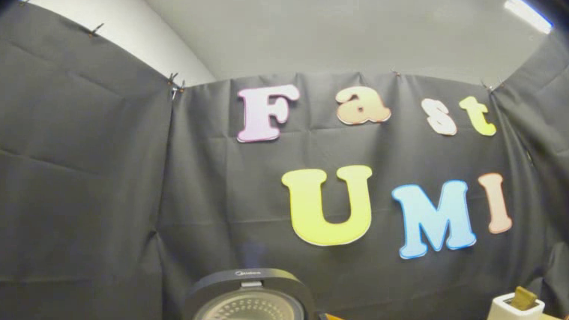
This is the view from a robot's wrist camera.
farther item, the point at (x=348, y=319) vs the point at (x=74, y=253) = The point at (x=348, y=319).
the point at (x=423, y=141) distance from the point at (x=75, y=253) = 138.9 centimeters.
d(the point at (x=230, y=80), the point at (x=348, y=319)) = 143.8 centimeters.
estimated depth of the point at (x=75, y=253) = 47.3 centimeters.
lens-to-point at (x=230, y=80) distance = 130.4 centimeters.
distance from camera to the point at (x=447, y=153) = 87.2 centimeters.
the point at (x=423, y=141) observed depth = 91.4 centimeters.
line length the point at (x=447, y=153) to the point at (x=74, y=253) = 146.6 centimeters.
